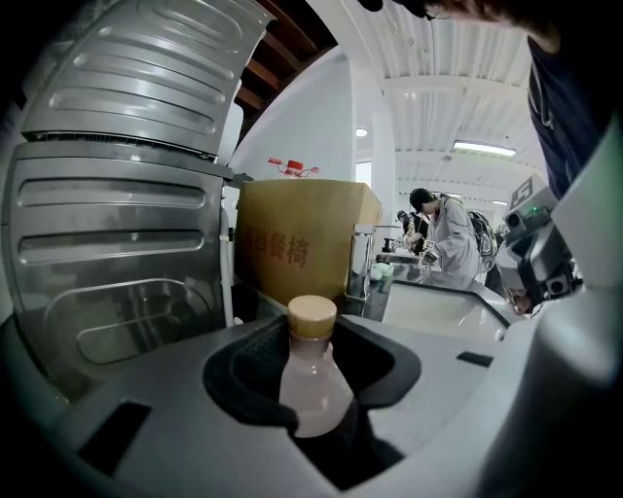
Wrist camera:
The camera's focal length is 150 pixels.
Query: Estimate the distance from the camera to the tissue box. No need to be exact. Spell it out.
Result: Tissue box not visible
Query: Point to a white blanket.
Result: Not in frame
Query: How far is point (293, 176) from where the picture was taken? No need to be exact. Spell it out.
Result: Fifty-three centimetres
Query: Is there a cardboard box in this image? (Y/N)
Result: Y
